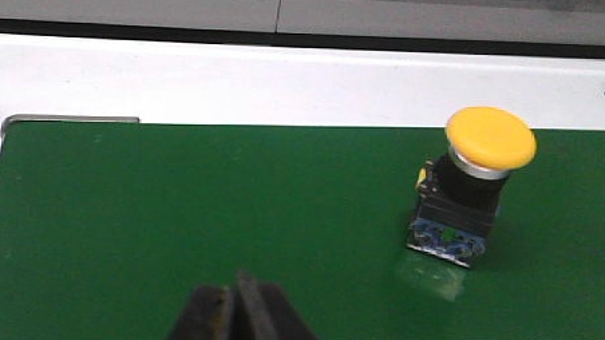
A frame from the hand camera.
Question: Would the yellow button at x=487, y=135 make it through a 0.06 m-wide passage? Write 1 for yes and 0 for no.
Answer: 1

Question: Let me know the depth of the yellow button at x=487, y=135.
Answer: 0.303 m

